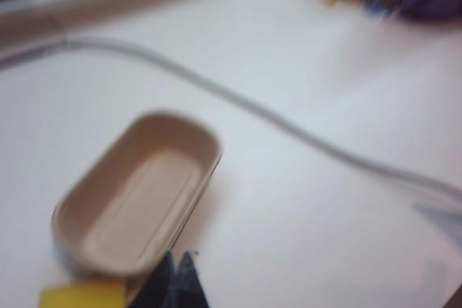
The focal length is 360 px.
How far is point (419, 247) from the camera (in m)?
0.393
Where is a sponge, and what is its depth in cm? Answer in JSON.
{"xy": [81, 299], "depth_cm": 30.1}
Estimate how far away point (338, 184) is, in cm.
43.9
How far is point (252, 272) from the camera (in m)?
0.358
